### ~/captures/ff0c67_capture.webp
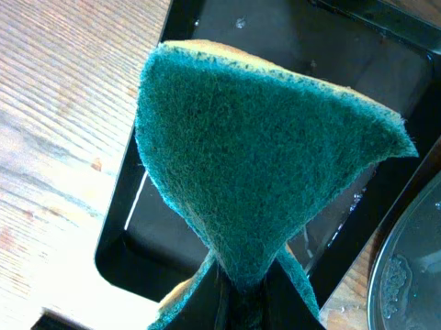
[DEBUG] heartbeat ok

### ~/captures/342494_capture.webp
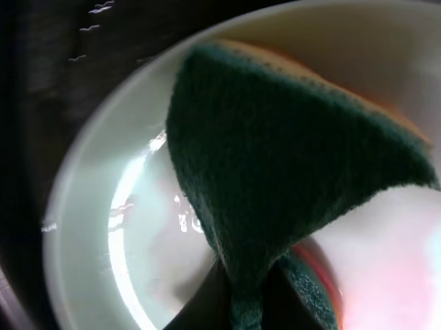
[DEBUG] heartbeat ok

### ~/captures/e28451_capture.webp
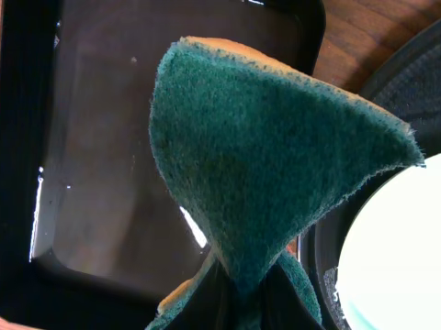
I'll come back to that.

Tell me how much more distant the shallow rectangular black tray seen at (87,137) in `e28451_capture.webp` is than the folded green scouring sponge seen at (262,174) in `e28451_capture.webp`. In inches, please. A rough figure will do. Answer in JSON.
{"estimate_in": 7}
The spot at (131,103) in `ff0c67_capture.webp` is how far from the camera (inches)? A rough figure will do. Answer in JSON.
{"estimate_in": 10}
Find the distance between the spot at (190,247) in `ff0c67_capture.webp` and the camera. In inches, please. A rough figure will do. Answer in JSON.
{"estimate_in": 11}
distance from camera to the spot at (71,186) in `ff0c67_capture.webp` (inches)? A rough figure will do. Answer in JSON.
{"estimate_in": 11}
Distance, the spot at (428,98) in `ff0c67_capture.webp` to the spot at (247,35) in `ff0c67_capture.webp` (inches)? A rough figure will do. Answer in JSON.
{"estimate_in": 5}
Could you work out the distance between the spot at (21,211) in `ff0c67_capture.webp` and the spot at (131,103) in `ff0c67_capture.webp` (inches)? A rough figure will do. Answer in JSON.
{"estimate_in": 6}
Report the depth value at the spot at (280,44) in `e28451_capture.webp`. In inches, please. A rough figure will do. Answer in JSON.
{"estimate_in": 8}
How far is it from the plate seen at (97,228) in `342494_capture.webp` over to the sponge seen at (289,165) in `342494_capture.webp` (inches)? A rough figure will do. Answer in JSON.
{"estimate_in": 3}
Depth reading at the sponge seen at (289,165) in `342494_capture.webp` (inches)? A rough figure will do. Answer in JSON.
{"estimate_in": 3}
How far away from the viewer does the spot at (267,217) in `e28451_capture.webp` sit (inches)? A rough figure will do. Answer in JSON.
{"estimate_in": 3}
